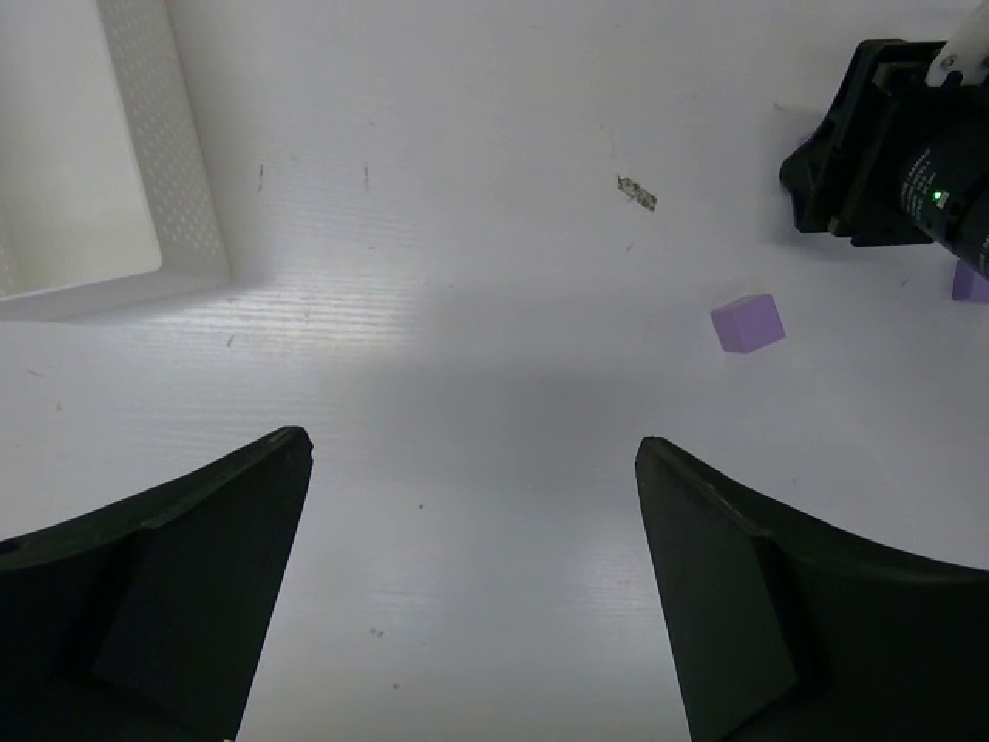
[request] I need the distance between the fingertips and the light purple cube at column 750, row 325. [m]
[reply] approx. 0.29 metres
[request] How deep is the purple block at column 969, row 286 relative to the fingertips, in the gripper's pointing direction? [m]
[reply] approx. 0.24 metres
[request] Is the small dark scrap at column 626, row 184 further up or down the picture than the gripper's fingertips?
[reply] up
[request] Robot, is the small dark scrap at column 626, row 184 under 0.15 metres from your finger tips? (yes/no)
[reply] no
